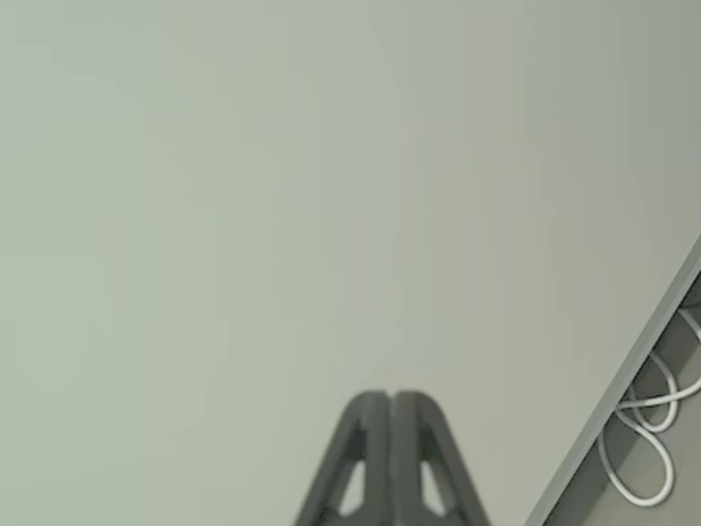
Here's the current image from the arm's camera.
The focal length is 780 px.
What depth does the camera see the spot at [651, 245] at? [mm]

Somewhere near 711mm.

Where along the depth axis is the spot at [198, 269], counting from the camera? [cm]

About 68.6cm.

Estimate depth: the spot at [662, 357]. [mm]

825mm.

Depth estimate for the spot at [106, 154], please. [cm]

It's roughly 64.6cm from the lens.

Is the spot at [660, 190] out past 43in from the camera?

no

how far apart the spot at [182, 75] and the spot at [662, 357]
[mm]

It's about 568mm.

